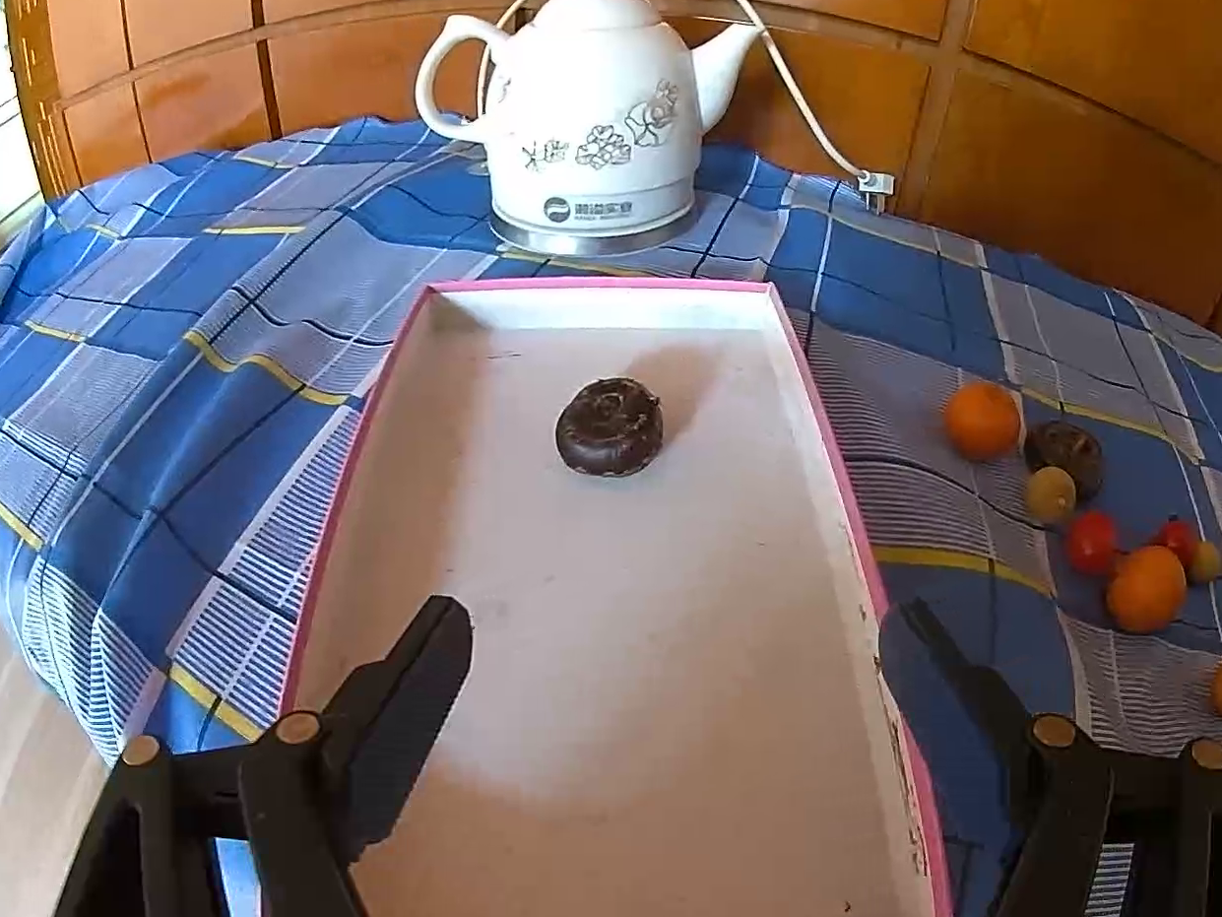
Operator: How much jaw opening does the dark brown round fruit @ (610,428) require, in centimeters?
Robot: 4.2 cm
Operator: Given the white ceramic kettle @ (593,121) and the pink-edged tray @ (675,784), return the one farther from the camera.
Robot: the white ceramic kettle
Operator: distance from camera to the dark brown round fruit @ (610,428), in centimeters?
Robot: 23.8 cm
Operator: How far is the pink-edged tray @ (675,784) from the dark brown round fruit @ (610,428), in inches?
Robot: 5.3 in
